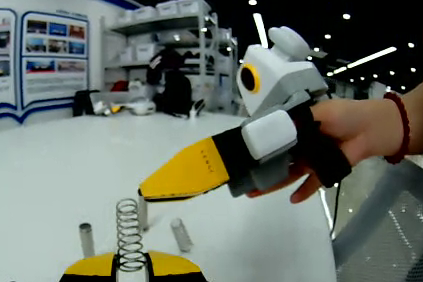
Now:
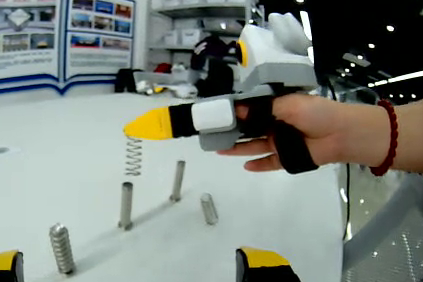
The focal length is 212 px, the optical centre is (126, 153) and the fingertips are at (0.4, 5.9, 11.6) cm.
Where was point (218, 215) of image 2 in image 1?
[192, 241]
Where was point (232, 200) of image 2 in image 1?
[203, 222]
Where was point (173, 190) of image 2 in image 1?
[139, 220]
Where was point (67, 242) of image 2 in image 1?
out of view
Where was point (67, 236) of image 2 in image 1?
out of view
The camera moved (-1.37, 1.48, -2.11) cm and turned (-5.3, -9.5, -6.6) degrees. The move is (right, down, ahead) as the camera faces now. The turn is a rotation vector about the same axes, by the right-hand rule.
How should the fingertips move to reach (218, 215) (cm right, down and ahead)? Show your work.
In image 1: (192, 241)
Lens distortion: too large to triangulate
Depth by eye ≈ 25.4 cm
Right of the camera ≈ 12.3 cm
Down from the camera ≈ 8.3 cm
Offset = (right, down, depth) - fingertips = (12.3, 8.3, 25.4) - (0.4, 5.9, 11.6) = (11.9, 2.4, 13.8) cm
Between the fingers? no
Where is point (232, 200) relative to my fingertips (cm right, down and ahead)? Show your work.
In image 1: (203, 222)
Lens distortion: too large to triangulate
Depth by eye ≈ 28.5 cm
Right of the camera ≈ 16.0 cm
Down from the camera ≈ 7.1 cm
Offset = (right, down, depth) - fingertips = (16.0, 7.1, 28.5) - (0.4, 5.9, 11.6) = (15.6, 1.2, 16.9) cm
Between the fingers? no
